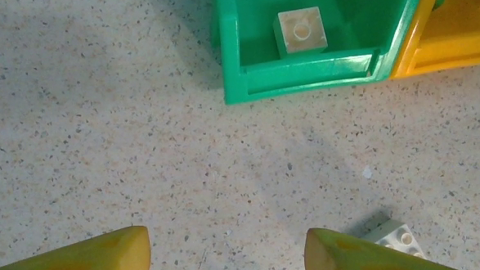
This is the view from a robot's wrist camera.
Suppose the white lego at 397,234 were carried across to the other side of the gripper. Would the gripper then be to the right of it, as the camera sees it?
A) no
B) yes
B) yes
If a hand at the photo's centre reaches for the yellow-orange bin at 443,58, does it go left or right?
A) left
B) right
B) right
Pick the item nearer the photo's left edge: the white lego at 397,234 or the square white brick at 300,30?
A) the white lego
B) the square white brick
B) the square white brick
